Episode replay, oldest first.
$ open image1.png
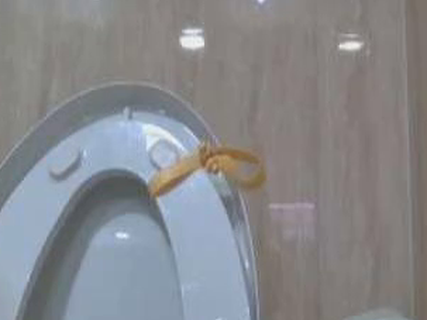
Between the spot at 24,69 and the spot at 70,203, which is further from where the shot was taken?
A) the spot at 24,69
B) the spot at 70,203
A) the spot at 24,69
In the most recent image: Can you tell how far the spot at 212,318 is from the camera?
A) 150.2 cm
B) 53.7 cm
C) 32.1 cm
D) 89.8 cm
B) 53.7 cm
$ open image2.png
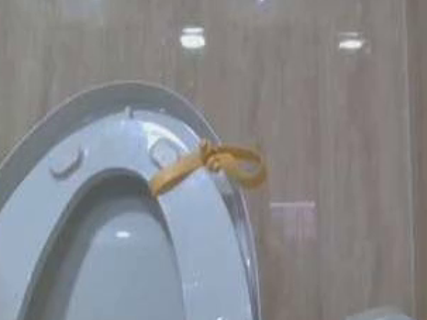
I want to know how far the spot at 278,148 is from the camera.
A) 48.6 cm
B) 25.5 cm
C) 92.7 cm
C) 92.7 cm
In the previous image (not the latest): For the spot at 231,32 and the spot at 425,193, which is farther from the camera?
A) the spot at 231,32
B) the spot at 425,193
A) the spot at 231,32
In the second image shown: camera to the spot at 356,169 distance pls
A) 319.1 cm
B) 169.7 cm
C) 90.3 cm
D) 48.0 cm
C) 90.3 cm
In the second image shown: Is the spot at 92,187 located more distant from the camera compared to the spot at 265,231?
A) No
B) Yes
A) No
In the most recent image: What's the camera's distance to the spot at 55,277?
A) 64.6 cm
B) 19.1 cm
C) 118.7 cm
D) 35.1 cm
A) 64.6 cm
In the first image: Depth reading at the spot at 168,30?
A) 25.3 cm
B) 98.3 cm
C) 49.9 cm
B) 98.3 cm
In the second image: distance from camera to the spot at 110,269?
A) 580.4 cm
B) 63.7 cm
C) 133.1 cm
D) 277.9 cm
B) 63.7 cm
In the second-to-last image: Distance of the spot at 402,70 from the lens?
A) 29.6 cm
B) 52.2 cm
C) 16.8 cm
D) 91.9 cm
D) 91.9 cm
